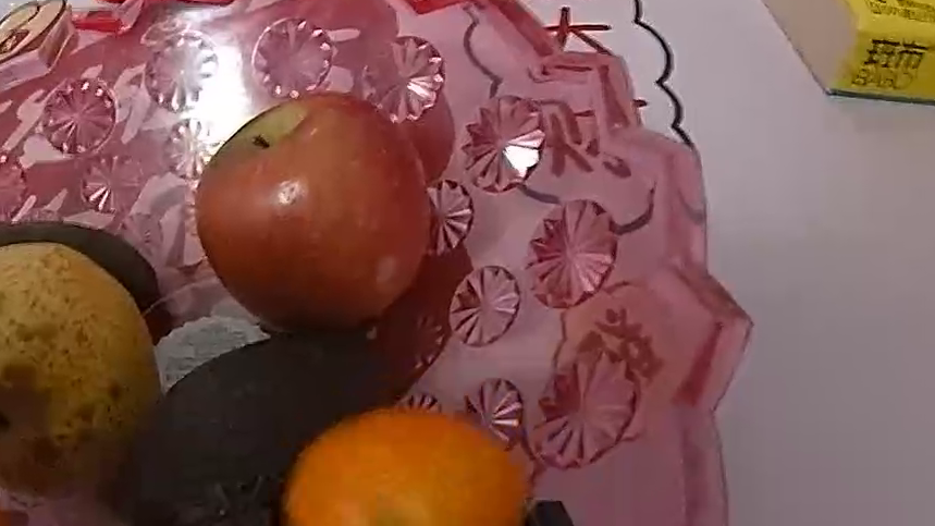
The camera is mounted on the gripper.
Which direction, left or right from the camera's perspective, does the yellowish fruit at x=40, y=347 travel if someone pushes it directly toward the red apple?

Right

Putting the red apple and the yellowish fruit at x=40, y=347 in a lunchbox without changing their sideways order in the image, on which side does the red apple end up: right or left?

Right

